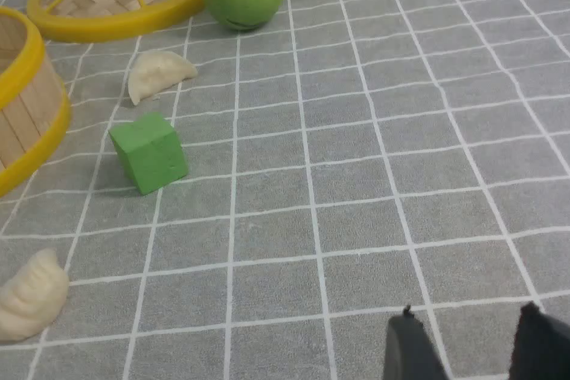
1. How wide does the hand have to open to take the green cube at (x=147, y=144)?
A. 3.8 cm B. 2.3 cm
A. 3.8 cm
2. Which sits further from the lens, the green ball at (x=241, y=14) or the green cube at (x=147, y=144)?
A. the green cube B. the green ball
B. the green ball
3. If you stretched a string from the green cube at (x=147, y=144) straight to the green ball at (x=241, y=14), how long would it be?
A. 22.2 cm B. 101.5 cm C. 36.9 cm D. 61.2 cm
A. 22.2 cm
